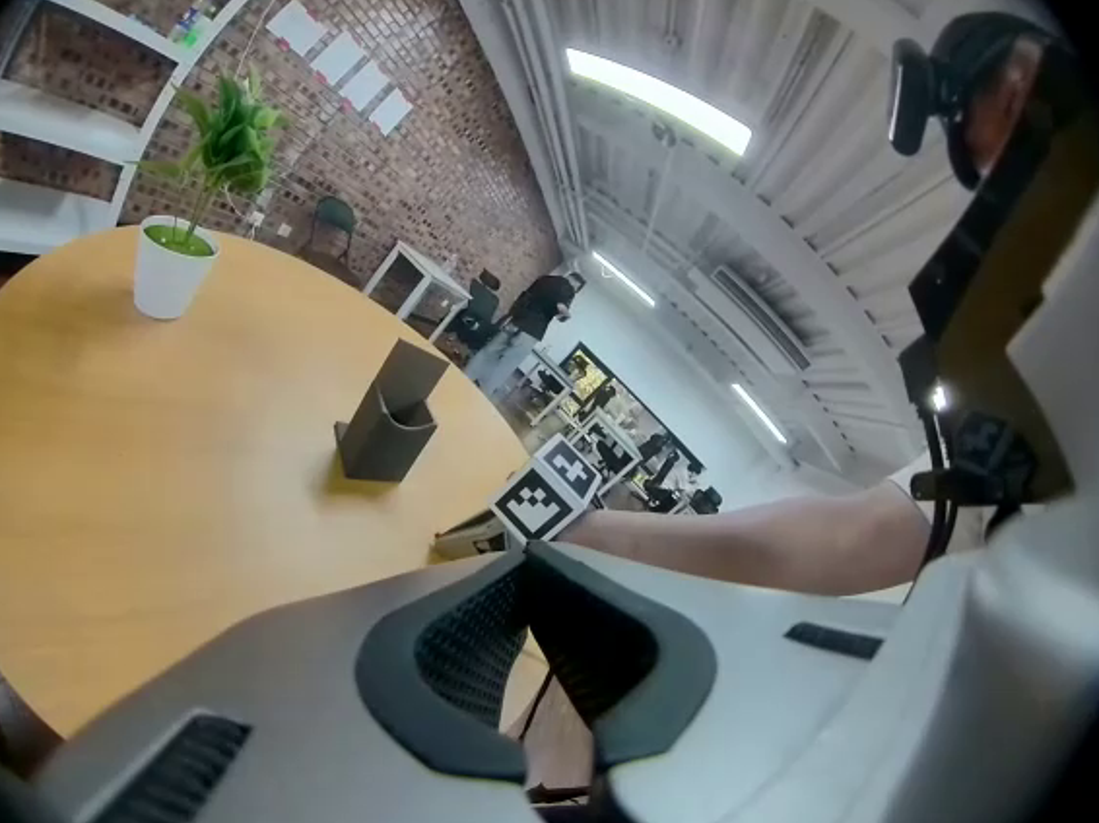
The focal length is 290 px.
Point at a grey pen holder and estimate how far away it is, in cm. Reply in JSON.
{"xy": [387, 420], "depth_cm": 27.9}
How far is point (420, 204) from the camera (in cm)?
207.8
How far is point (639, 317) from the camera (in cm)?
399.9
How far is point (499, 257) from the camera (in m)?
3.477
